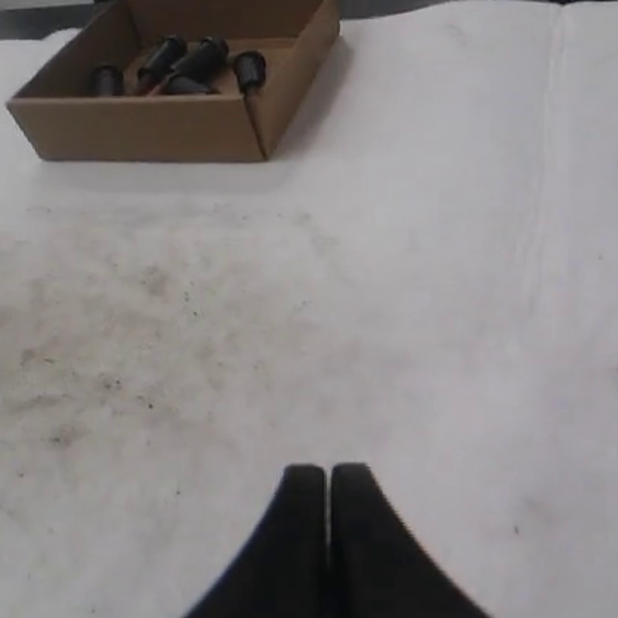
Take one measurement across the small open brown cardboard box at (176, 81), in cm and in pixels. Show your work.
Actual span ≈ 17.1 cm
Endpoints: (28, 81), (312, 81)
Apparent span = 312 - 28 = 284 px
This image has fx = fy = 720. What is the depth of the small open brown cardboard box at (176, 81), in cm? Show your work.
Depth = focal length * actual span / apparent span = 720 * 17.1 / 284 = 43.4 cm
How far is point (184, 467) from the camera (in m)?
0.262
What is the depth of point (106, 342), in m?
0.317
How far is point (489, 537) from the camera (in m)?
0.223
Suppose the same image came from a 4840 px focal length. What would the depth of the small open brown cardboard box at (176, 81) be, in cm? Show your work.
Depth = focal length * actual span / apparent span = 4840 * 17.1 / 284 = 291.4 cm
